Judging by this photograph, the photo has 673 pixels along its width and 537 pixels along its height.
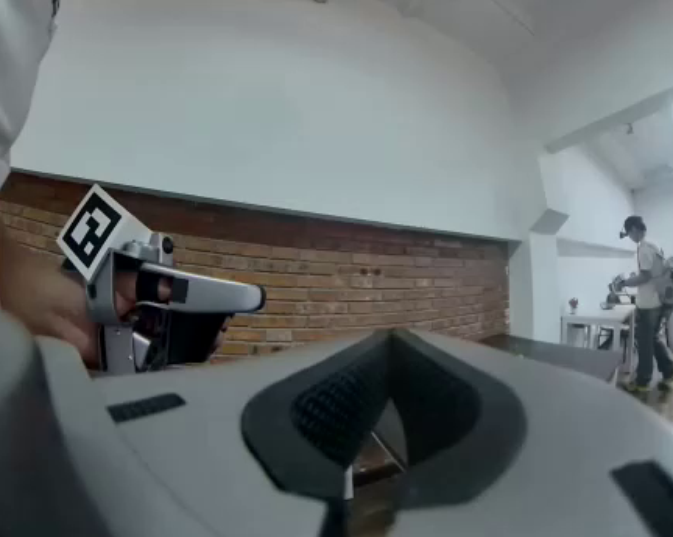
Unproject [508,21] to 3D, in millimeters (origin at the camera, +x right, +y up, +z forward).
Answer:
(1232, 1864, 838)

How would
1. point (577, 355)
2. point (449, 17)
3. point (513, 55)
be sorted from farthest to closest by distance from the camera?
point (513, 55) > point (449, 17) > point (577, 355)

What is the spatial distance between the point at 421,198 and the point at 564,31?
1833 mm

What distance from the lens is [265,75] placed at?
2.848ft

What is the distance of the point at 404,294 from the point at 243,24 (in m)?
1.674

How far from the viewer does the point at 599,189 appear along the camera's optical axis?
1.761 metres

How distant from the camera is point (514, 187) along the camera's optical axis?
4.140 feet

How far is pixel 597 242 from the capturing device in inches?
64.58

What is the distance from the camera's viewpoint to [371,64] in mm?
989

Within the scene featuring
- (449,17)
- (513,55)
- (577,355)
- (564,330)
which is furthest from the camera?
(564,330)

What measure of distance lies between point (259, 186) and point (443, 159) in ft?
3.131

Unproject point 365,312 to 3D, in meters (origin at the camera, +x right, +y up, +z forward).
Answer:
(0.133, -0.211, 1.140)

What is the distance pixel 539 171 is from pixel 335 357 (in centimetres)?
175.9

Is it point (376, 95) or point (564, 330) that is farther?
point (564, 330)

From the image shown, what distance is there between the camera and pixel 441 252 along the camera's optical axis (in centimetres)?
125.2

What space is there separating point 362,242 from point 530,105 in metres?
1.710

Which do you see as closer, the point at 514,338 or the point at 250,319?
the point at 250,319

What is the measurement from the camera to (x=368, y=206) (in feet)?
3.273

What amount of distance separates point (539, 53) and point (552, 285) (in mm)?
1874

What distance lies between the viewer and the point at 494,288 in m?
1.360

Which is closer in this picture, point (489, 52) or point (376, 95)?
point (376, 95)

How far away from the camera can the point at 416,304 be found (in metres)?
1.209

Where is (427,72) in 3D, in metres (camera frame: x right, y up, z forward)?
(0.535, 1.244, 1.087)
